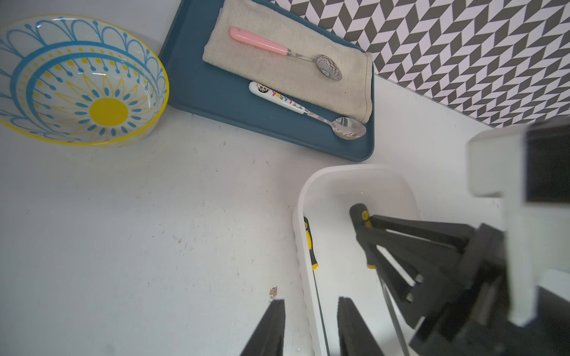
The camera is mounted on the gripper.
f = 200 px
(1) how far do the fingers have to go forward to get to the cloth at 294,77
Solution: About 30.2 centimetres along the axis.
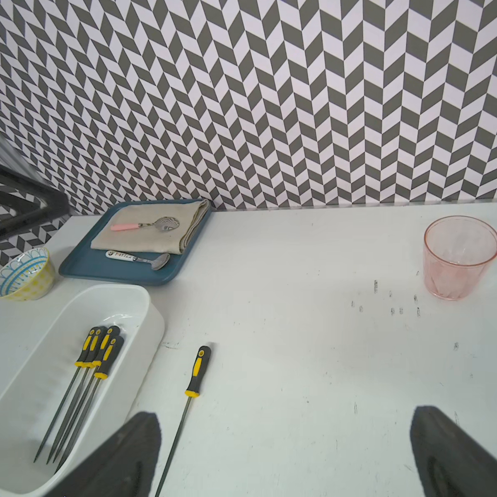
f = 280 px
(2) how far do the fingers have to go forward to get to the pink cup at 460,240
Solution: About 25.5 centimetres along the axis.
